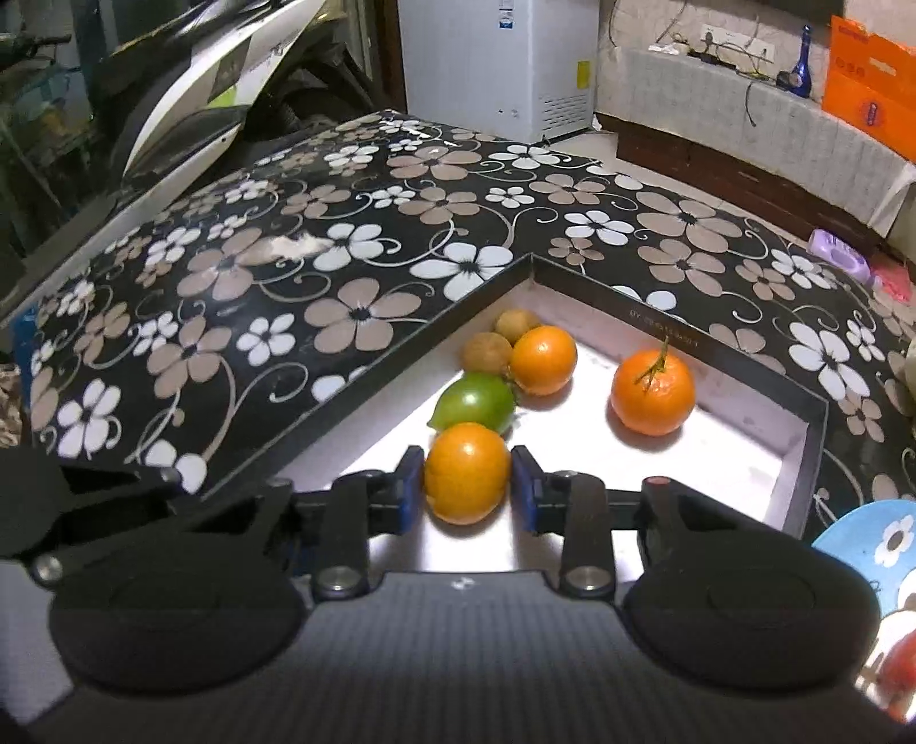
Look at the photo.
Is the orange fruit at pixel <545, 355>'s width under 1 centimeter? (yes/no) no
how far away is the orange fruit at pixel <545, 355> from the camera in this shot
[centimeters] about 18.8 centimeters
